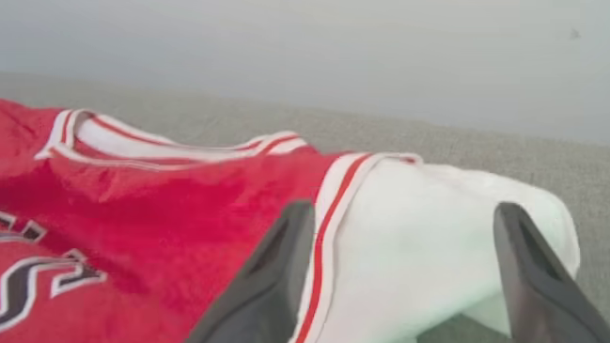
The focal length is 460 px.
### Which one is more distant from the lens: the spot at (x=351, y=54) or the spot at (x=116, y=60)?
A: the spot at (x=116, y=60)
B: the spot at (x=351, y=54)
A

### What's the depth of the spot at (x=421, y=56) in this frame?
A: 16in
B: 27in
A

### Figure out whether the spot at (x=176, y=44) or the spot at (x=599, y=241) is nearer the camera.
A: the spot at (x=599, y=241)
B: the spot at (x=176, y=44)
A

### Tell me the distance between the spot at (x=351, y=54) and the spot at (x=116, y=60).
A: 7in
B: 5in
C: 15in
D: 10in
D

### How far back from the lens is the spot at (x=204, y=19)?
A: 35in
B: 18in
C: 67in
B

### What's the spatial distance between the spot at (x=204, y=19) and the spot at (x=93, y=30)?
A: 5in
B: 2in
A

### What is the Euclidean distance between the spot at (x=421, y=56) and the spot at (x=599, y=241)?
A: 10in
B: 3in
C: 5in
D: 19in
A

### Depth to the spot at (x=93, y=30), please.
A: 10in
B: 5in
C: 3in
D: 20in
D

